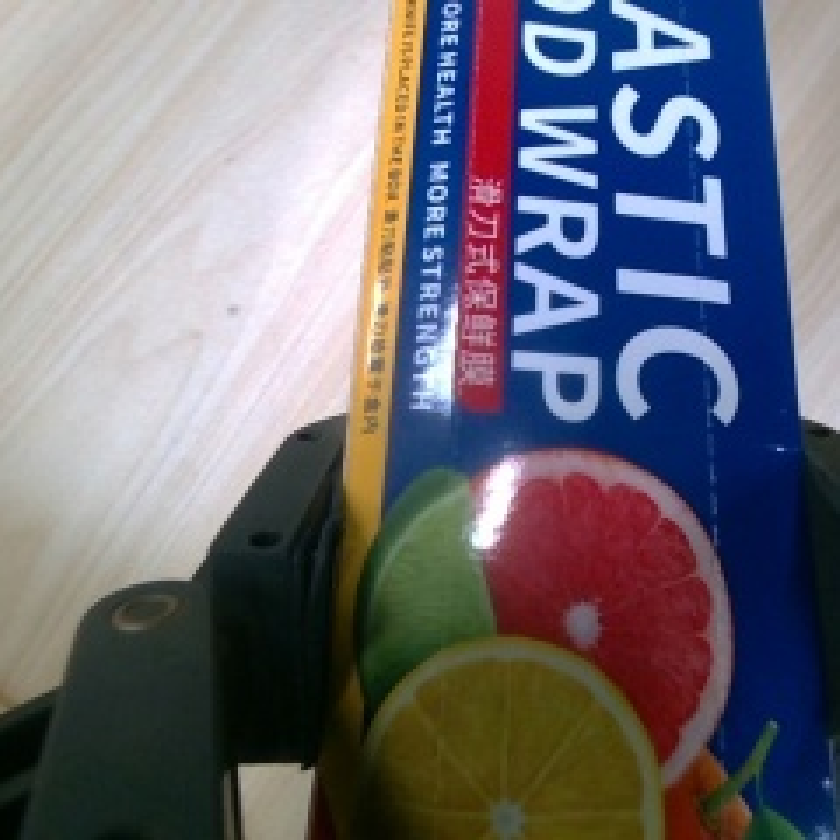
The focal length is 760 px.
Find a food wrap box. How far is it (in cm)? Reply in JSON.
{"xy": [579, 677], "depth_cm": 7.5}
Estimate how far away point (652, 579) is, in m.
0.08
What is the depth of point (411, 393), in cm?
8.7
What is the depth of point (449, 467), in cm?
8.4
